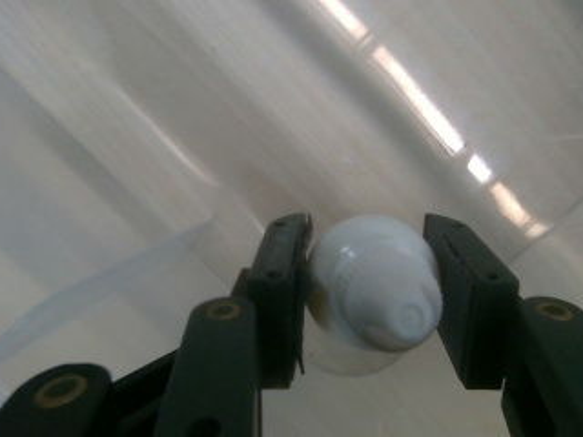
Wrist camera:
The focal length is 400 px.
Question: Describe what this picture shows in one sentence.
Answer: A black two-fingered gripper holds a small white bottle-like object with a rounded top, above a clear plastic surface or container with shiny reflections.

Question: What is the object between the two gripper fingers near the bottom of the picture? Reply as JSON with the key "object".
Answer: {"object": "small white bottle with a nozzle-like cap"}

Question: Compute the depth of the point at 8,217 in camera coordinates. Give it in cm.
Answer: It's about 16.9 centimetres away.

